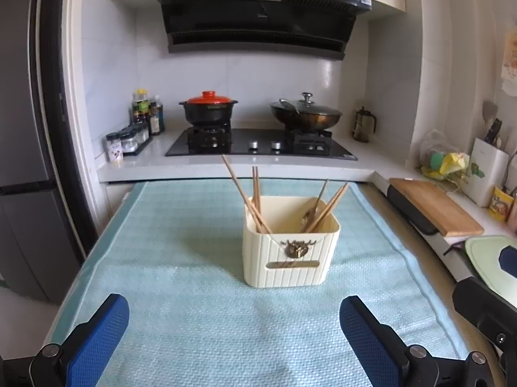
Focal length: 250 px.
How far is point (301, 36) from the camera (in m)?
0.927
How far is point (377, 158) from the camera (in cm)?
95.4
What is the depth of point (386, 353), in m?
0.066
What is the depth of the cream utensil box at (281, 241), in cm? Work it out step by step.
True size ≈ 16.1 cm
Edge pixels: (242, 241), (336, 241)
Size in pixels = 336 − 242 = 94 px
Distance from the camera = focal length × true size ÷ size in pixels = 250 × 16.1 ÷ 94 = 42.8 cm
